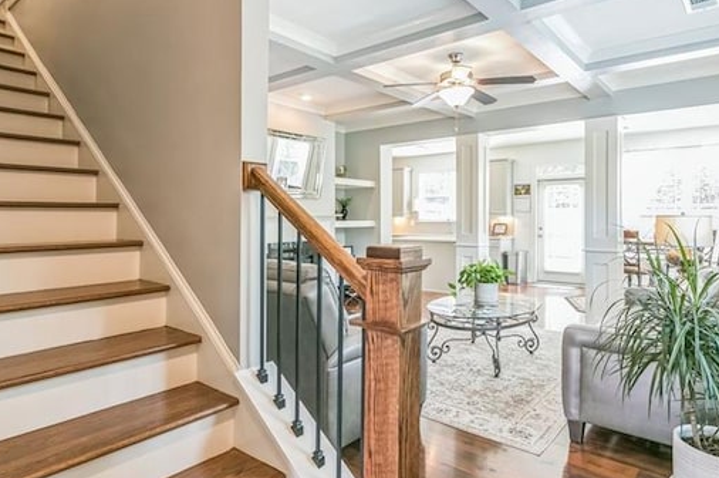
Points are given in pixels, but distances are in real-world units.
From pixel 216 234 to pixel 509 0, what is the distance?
93.7 inches

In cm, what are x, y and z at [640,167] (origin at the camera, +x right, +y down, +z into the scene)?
(485, -124, 774)

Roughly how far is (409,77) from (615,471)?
413 centimetres

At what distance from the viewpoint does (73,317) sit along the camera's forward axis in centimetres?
177

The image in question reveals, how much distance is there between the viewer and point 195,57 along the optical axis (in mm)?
1937

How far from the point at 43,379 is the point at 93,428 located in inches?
8.5

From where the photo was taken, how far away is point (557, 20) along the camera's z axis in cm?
354

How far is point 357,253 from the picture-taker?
24.8 feet

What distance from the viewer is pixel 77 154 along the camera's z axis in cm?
270

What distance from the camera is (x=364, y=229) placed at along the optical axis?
24.8ft

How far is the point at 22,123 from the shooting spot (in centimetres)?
270

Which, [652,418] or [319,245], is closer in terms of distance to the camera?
[319,245]

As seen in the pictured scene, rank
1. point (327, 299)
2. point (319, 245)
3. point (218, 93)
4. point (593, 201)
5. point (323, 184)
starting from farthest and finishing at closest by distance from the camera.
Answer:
point (323, 184)
point (593, 201)
point (327, 299)
point (218, 93)
point (319, 245)

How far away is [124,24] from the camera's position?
93.3 inches

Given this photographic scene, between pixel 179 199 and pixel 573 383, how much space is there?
225 cm

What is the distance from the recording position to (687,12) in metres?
3.34

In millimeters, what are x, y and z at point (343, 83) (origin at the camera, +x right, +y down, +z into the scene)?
(-187, -1817, 5315)

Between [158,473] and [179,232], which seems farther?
[179,232]

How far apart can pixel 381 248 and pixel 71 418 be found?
116 centimetres

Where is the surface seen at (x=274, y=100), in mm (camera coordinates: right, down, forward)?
(-1089, -1793, 5923)

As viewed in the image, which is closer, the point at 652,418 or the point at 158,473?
the point at 158,473

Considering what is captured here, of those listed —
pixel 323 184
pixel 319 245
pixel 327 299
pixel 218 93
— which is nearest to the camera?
pixel 319 245

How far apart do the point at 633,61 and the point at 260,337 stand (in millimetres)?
4134
